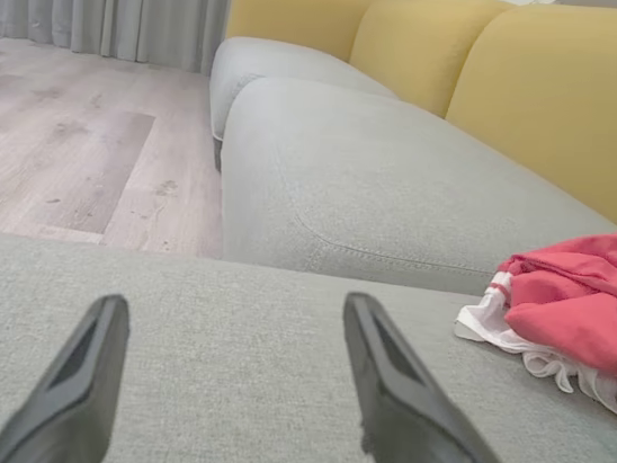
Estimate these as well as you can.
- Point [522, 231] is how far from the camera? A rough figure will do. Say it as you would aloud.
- twenty-eight inches
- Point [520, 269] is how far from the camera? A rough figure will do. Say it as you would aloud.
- fifteen inches
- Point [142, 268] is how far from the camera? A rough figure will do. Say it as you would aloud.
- fourteen inches
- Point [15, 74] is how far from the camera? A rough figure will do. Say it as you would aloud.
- ninety-two inches
